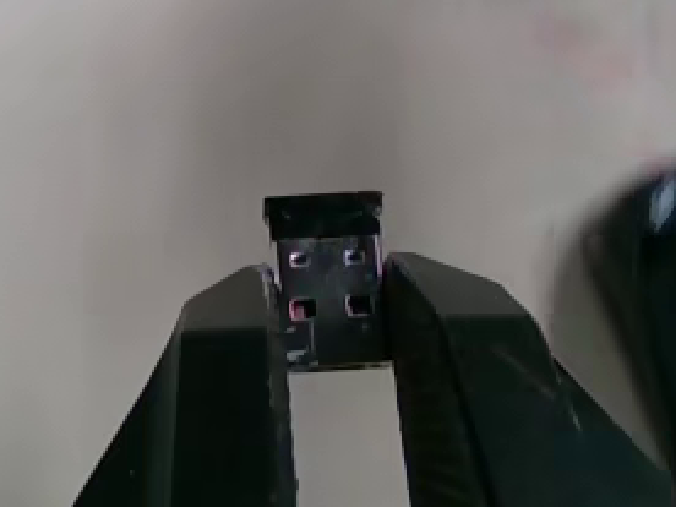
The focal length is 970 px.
the receiver at (329, 263) distance to camera ... 103mm
camera-nearest of the spot at pixel (383, 94) and the spot at pixel (640, 277) ... the spot at pixel (640, 277)
3D dist the spot at pixel (437, 292) to the spot at pixel (660, 145) ... 203mm
the spot at pixel (437, 292) distance to camera ... 88mm
extra depth of the spot at pixel (280, 204) over the spot at pixel (162, 378) ... 34mm
the spot at pixel (660, 145) observed depth ... 272mm
distance from the receiver at (329, 263) to the spot at pixel (383, 94) ... 206mm
lens-to-spot at pixel (547, 258) distance ... 257mm
